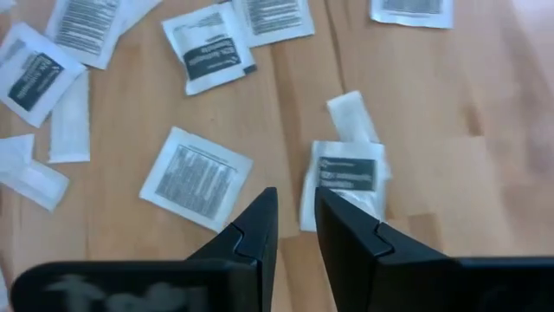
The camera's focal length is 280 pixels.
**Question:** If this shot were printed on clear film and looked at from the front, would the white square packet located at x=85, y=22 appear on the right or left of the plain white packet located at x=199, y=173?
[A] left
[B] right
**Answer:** A

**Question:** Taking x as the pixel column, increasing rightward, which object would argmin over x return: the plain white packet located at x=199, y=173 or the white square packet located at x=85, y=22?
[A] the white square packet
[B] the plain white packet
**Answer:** A

